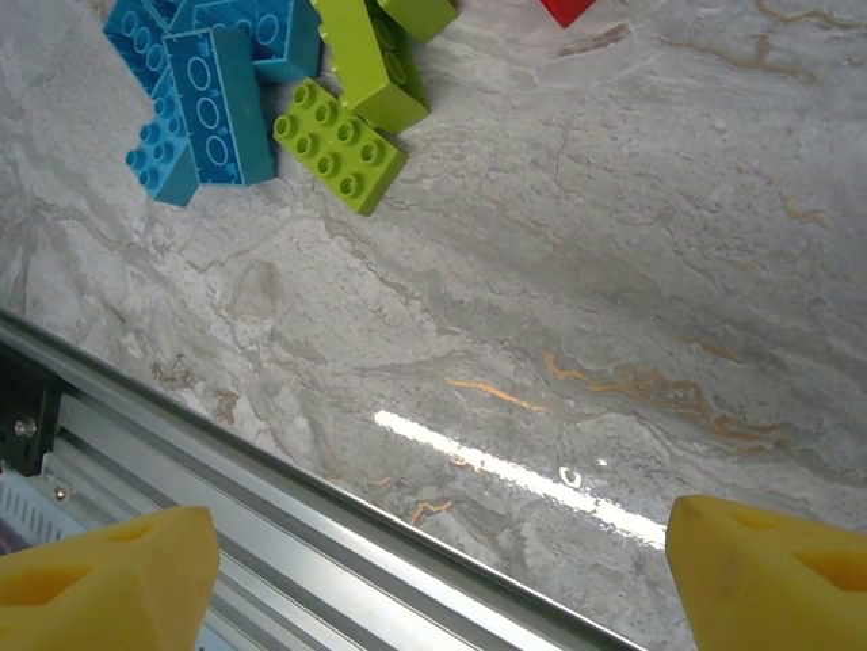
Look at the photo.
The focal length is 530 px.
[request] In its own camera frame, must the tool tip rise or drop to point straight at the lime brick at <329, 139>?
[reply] Up.
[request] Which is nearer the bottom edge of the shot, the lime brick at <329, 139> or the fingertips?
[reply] The fingertips.
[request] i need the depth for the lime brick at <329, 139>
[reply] ~0.228 meters.
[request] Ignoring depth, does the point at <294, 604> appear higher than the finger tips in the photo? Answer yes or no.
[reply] No.
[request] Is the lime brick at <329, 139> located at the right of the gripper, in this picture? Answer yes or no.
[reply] No.
